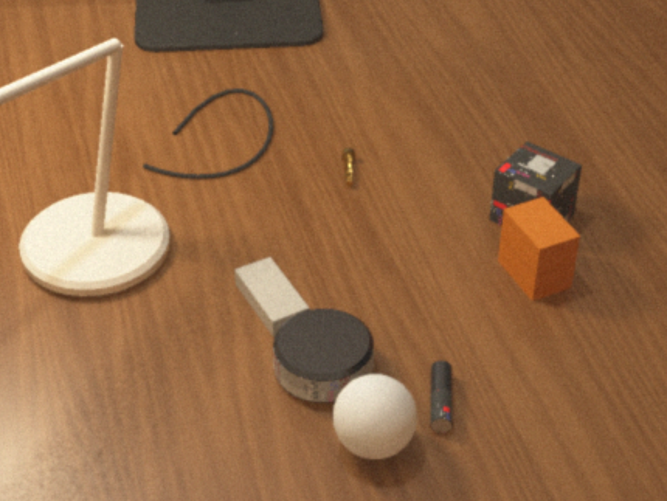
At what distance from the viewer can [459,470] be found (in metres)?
1.016

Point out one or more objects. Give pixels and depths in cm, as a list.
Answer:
- can (321,354): 106.4 cm
- ball (374,416): 98.2 cm
- battery (441,397): 105.0 cm

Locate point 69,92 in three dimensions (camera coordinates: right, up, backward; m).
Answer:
(-0.291, 0.174, -1.412)

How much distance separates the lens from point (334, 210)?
4.134ft

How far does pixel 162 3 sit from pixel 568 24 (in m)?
0.487

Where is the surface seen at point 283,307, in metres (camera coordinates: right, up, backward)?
(-0.044, -0.051, -1.128)

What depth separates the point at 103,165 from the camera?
116.9 centimetres

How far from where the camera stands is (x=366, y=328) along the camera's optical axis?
1.089 m

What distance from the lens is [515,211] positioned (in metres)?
1.160

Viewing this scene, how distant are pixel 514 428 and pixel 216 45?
63.6 centimetres

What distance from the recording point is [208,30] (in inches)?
58.69

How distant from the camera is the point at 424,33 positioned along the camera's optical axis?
150.7cm

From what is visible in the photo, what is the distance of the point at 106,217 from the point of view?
1222mm
